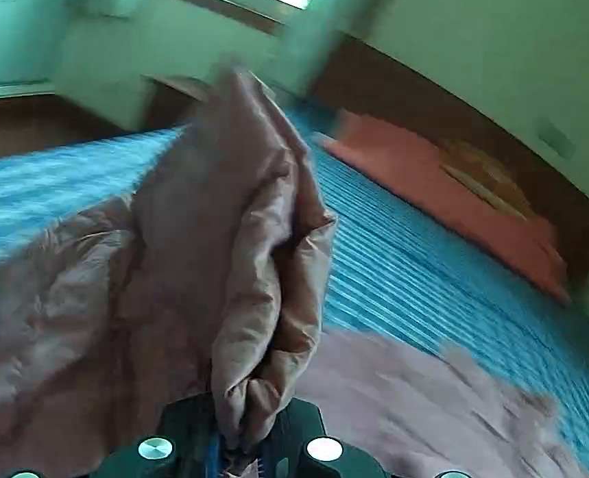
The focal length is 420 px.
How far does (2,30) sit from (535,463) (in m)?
2.353

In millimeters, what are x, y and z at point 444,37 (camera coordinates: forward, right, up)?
(1688, 695, 907)

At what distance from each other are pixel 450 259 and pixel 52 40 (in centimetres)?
215.6

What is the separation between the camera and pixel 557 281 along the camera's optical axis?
4.384 ft

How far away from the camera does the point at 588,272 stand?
1.652 meters

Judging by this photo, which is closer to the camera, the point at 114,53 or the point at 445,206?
the point at 445,206

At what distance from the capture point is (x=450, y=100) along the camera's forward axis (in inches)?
66.40

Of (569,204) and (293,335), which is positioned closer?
(293,335)

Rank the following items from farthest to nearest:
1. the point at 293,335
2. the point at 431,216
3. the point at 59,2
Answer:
the point at 59,2 > the point at 431,216 > the point at 293,335

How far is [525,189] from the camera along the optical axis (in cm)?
166.9

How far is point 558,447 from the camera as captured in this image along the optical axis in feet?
1.570

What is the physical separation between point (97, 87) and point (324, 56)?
125.1 cm

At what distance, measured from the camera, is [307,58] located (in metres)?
1.697

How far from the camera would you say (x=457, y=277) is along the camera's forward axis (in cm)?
92.3

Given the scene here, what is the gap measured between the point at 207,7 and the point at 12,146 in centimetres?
114.3

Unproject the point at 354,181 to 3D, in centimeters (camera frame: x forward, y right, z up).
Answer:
(117.3, 16.7, 15.9)

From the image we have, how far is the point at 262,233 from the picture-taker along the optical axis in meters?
0.104

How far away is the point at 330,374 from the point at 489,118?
1.696m

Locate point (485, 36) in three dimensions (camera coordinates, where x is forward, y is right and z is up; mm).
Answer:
(1632, 878, 913)

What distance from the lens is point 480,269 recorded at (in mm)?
1105

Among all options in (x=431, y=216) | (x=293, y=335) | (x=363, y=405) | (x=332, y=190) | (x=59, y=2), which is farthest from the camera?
(x=59, y=2)

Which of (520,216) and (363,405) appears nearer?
(363,405)

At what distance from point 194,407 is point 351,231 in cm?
71.9
